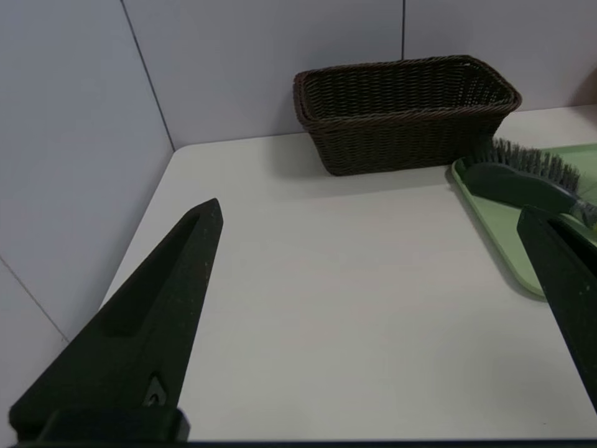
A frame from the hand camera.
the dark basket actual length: 27.4 centimetres
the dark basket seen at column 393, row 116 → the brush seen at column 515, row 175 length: 16.2 centimetres
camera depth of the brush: 47.2 centimetres
